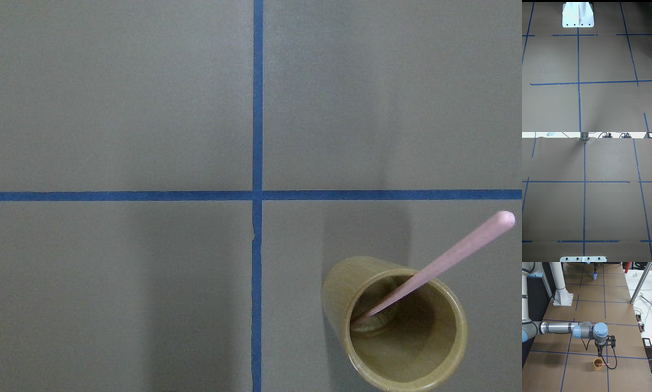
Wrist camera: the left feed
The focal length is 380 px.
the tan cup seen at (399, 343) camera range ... 31.9 centimetres
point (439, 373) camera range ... 24.8 centimetres
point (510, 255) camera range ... 37.6 centimetres
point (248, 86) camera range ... 39.8 centimetres
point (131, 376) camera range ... 38.6 centimetres
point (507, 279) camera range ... 37.5 centimetres
